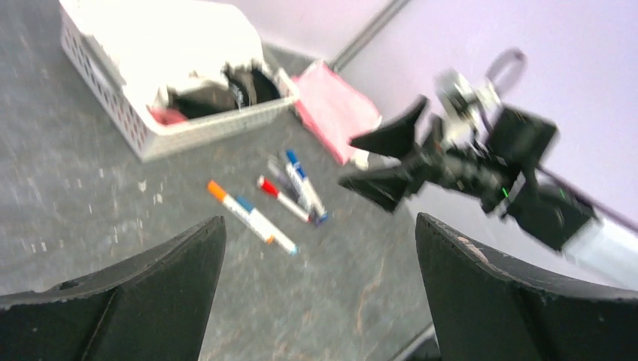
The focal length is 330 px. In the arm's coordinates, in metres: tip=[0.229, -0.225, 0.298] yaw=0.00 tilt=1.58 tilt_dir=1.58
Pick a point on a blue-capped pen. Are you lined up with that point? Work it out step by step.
Blue-capped pen: pixel (306, 186)
Where the gripper would land if lowered straight down: (137, 346)
Offset right in the picture ≈ 0.187 m
Offset up in the picture ≈ 0.292 m
Picture right, in the arm's axes = (cos(yaw), sin(yaw)) = (cos(0.00), sin(0.00)) = (1.000, 0.000)
Picture up, in the arm's axes = (-sin(yaw), cos(yaw)) = (0.000, 1.000)
Move = offset right × picture right + offset up × picture up = 0.187 × (1.000, 0.000) + 0.292 × (0.000, 1.000) = (0.187, 0.292) m
Target = tip + move = (0.229, -0.225) + (0.187, 0.292) = (0.416, 0.067) m
Distance to move = √(0.187² + 0.292²) = 0.347 m
Lined up (within 0.02 m)? 0.347 ≥ 0.02, so no
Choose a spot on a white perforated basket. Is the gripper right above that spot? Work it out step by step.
White perforated basket: pixel (156, 141)
Where the gripper would land if lowered straight down: (137, 346)
Offset right in the picture ≈ -0.066 m (measured parallel to the ground, though from here the point appears right of the landing spot)
Offset up in the picture ≈ 0.203 m
Picture right, in the arm's axes = (cos(yaw), sin(yaw)) = (cos(0.00), sin(0.00)) = (1.000, 0.000)
Picture up, in the arm's axes = (-sin(yaw), cos(yaw)) = (0.000, 1.000)
Move = offset right × picture right + offset up × picture up = -0.066 × (1.000, 0.000) + 0.203 × (0.000, 1.000) = (-0.066, 0.203) m
Target = tip + move = (0.229, -0.225) + (-0.066, 0.203) = (0.163, -0.022) m
Distance to move = √((-0.066)² + 0.203²) = 0.213 m
Lined up (within 0.02 m)? 0.213 ≥ 0.02, so no
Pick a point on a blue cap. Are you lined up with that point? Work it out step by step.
Blue cap: pixel (242, 201)
Where the gripper would land if lowered straight down: (137, 346)
Offset right in the picture ≈ 0.077 m
Offset up in the picture ≈ 0.211 m
Picture right, in the arm's axes = (cos(yaw), sin(yaw)) = (cos(0.00), sin(0.00)) = (1.000, 0.000)
Picture up, in the arm's axes = (-sin(yaw), cos(yaw)) = (0.000, 1.000)
Move = offset right × picture right + offset up × picture up = 0.077 × (1.000, 0.000) + 0.211 × (0.000, 1.000) = (0.077, 0.211) m
Target = tip + move = (0.229, -0.225) + (0.077, 0.211) = (0.306, -0.014) m
Distance to move = √(0.077² + 0.211²) = 0.225 m
Lined up (within 0.02 m)? 0.225 ≥ 0.02, so no
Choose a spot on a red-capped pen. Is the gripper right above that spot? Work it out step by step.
Red-capped pen: pixel (264, 183)
Where the gripper would land if lowered straight down: (137, 346)
Offset right in the picture ≈ 0.105 m
Offset up in the picture ≈ 0.255 m
Picture right, in the arm's axes = (cos(yaw), sin(yaw)) = (cos(0.00), sin(0.00)) = (1.000, 0.000)
Picture up, in the arm's axes = (-sin(yaw), cos(yaw)) = (0.000, 1.000)
Move = offset right × picture right + offset up × picture up = 0.105 × (1.000, 0.000) + 0.255 × (0.000, 1.000) = (0.105, 0.255) m
Target = tip + move = (0.229, -0.225) + (0.105, 0.255) = (0.334, 0.030) m
Distance to move = √(0.105² + 0.255²) = 0.276 m
Lined up (within 0.02 m)? 0.276 ≥ 0.02, so no
